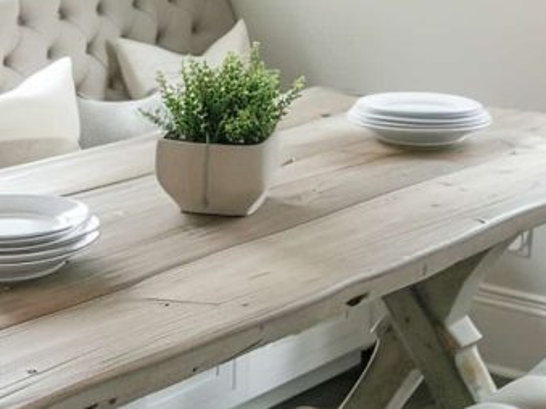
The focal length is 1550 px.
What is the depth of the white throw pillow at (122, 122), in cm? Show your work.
Edge pixels: (79, 124), (156, 123)
Real span ≈ 18.6 cm
Span in pixels = √((156 - 79)² + (124 - 123)²) = 77 px
Distance from the camera = focal length · real span / span in pixels = 1550 · 18.6 / 77 = 374.4 cm
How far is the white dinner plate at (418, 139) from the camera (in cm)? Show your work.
Edge pixels: (374, 135), (474, 137)
Real span ≈ 18.9 cm
Span in pixels = √((474 - 374)² + (137 - 135)²) = 100 px
Distance from the camera = focal length · real span / span in pixels = 1550 · 18.9 / 100 = 292.9 cm
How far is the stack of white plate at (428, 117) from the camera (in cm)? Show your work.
Edge pixels: (349, 119), (491, 119)
Real span ≈ 26.7 cm
Span in pixels = 491 - 349 = 142 px
Distance from the camera = focal length · real span / span in pixels = 1550 · 26.7 / 142 = 291.4 cm
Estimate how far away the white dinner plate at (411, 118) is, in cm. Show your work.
Edge pixels: (349, 118), (490, 118)
Real span ≈ 26.5 cm
Span in pixels = 490 - 349 = 141 px
Distance from the camera = focal length · real span / span in pixels = 1550 · 26.5 / 141 = 291.3 cm
